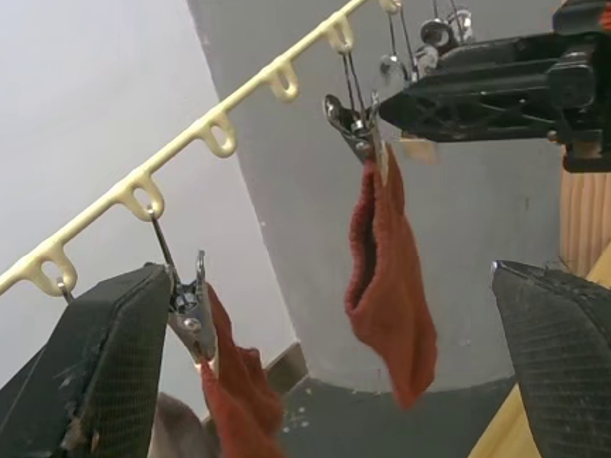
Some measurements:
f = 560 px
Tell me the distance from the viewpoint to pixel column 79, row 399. Seen from the camera, pixel column 79, row 399 lies at a depth of 6.2 centimeters.
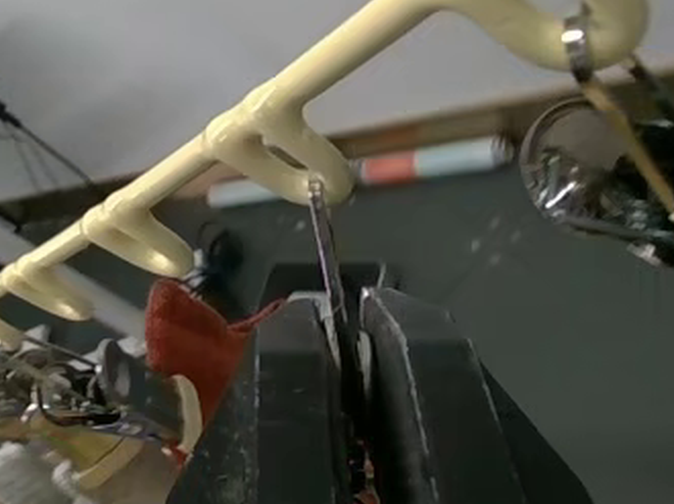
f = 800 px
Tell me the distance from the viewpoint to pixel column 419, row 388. Seen from the camera, pixel column 419, row 388 lies at a depth of 7.5 centimeters.
